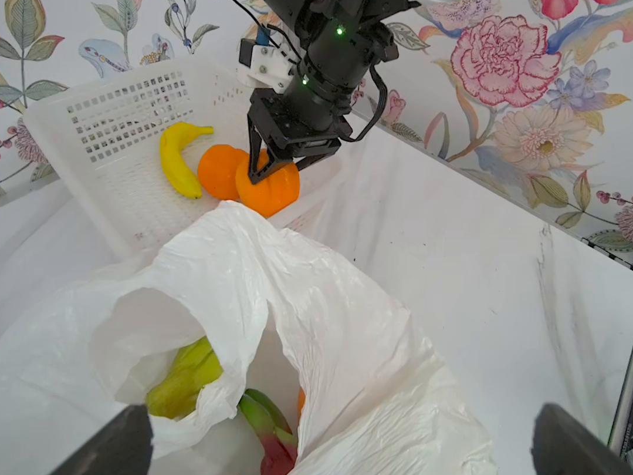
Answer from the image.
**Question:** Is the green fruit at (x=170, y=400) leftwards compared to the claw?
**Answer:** Yes.

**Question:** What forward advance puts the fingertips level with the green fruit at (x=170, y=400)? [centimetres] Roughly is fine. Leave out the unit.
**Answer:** 16

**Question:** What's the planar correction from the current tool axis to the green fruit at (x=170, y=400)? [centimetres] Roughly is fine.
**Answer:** left: 14, then down: 19

